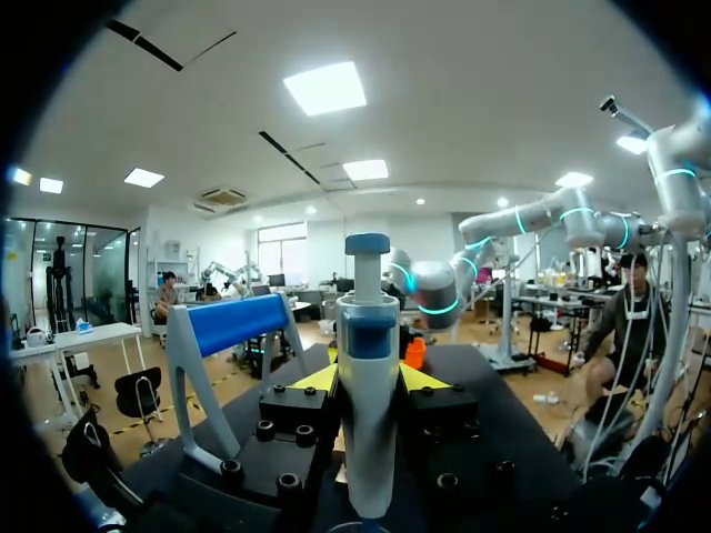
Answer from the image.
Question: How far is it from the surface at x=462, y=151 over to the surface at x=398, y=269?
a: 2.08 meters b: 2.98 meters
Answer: b

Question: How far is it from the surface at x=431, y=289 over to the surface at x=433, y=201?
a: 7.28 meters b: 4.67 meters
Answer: b

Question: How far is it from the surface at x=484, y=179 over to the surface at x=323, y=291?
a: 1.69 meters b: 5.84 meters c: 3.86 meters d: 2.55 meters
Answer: c

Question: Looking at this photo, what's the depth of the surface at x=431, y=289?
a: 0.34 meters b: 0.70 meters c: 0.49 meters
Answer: c

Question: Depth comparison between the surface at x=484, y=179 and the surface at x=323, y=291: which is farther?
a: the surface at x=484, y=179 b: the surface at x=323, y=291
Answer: b

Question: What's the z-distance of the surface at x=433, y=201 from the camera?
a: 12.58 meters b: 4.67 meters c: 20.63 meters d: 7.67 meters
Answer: b

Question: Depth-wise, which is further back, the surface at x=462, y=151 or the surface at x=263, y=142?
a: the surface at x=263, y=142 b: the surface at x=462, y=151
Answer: b

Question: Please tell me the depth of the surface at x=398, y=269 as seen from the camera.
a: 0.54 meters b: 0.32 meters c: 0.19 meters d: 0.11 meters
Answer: a

